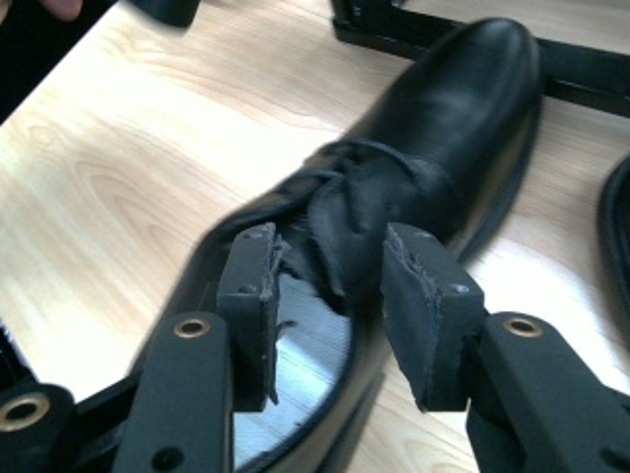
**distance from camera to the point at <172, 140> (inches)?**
around 13.2 in

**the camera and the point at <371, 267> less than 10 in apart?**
yes

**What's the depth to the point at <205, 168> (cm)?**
around 31.1 cm

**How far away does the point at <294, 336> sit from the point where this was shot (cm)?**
around 13.6 cm

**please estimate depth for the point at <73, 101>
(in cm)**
around 40.1 cm

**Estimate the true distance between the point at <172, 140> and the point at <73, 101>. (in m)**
around 0.148 m

